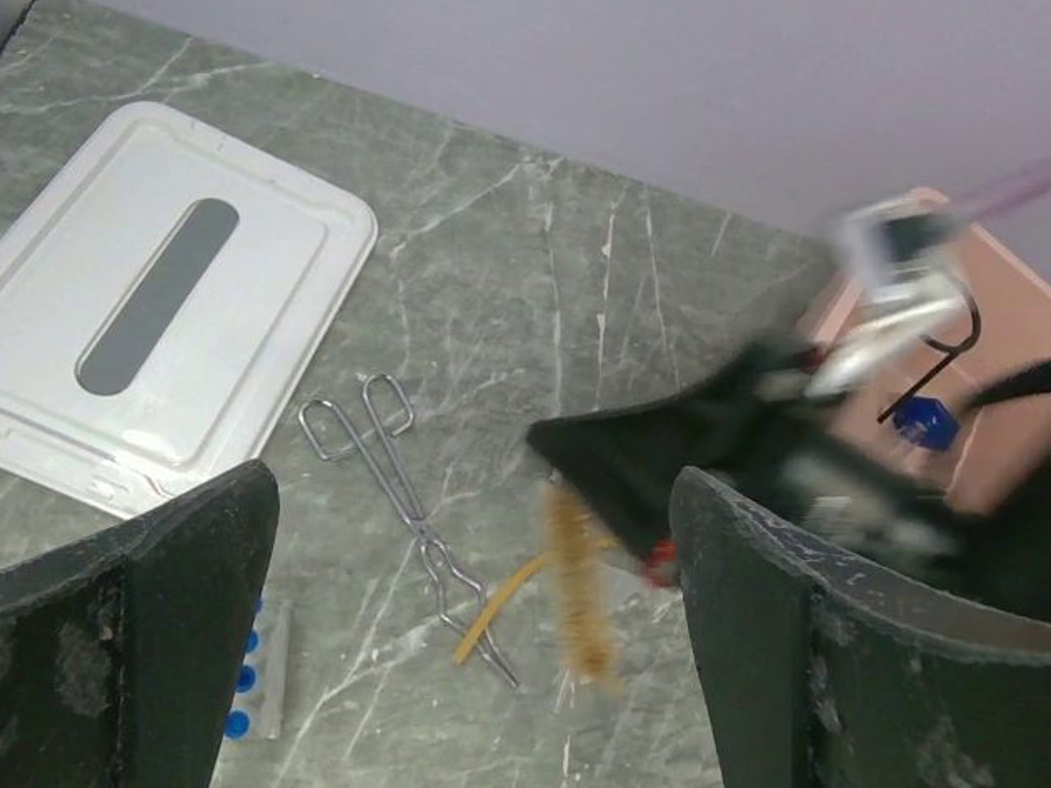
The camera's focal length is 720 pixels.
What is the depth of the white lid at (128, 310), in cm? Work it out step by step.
Real size ≈ 21.5 cm
Edge pixels: (1, 241), (287, 397)
Size in pixels = √((287 − 1)² + (397 − 241)²) = 326 px
Distance from the camera = focal length × real size / size in pixels = 720 × 21.5 / 326 = 47.5 cm
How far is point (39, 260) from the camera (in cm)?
47.7
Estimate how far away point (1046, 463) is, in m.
0.18
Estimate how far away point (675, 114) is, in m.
0.62
